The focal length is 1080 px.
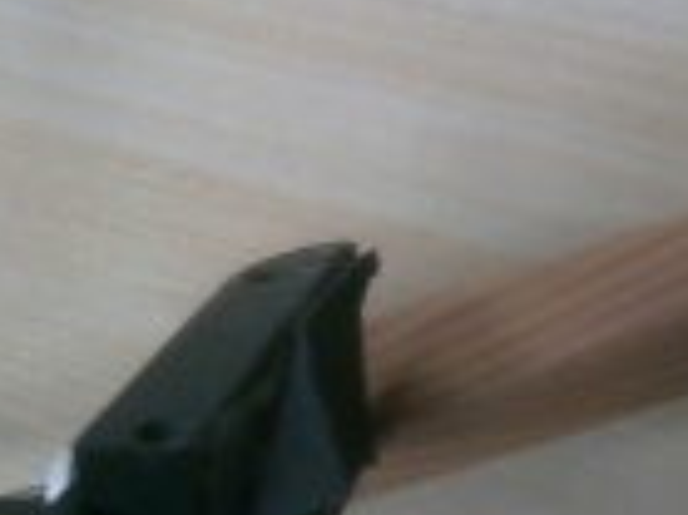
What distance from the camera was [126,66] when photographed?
169 mm

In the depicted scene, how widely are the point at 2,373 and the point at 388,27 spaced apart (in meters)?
0.083

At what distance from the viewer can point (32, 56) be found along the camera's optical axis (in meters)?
0.178

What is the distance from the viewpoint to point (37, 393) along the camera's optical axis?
7.05 inches

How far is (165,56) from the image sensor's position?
0.166m

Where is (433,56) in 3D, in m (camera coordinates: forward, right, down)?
(0.143, 0.012, -0.027)

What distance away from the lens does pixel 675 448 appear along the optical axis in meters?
0.128

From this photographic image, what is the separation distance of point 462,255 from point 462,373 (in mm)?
32

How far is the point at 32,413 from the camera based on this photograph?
0.590 feet

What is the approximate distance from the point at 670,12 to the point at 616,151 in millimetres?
18

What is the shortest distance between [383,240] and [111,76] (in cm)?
5.1

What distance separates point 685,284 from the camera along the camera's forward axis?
116 millimetres

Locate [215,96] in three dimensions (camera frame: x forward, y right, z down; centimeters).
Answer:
(16.2, -1.7, -2.3)

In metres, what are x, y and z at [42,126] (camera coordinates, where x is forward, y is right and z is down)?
(0.177, -0.044, -0.020)

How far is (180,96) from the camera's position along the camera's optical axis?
0.540 ft

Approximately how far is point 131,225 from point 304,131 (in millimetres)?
32

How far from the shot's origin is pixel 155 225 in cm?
16.7
